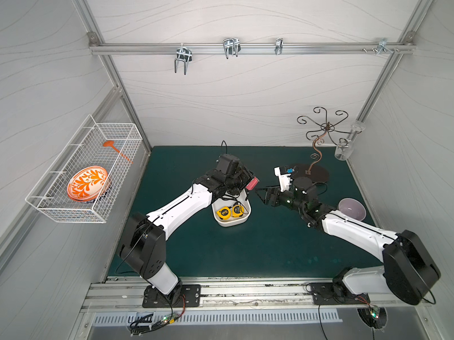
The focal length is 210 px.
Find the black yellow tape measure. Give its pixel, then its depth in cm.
(237, 210), 94.3 cm
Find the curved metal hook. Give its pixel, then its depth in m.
(232, 46), 0.784 m
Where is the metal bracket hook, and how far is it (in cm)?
(382, 47), 78.4 cm
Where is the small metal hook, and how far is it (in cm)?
(278, 50), 79.6 cm
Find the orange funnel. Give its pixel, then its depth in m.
(107, 143), 0.793 m
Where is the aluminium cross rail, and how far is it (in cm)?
(96, 48), 77.5 cm
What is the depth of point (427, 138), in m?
0.74
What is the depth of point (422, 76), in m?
0.77
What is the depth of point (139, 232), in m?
0.45
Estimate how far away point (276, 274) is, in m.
0.80
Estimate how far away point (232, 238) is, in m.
0.89
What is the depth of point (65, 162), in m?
0.64
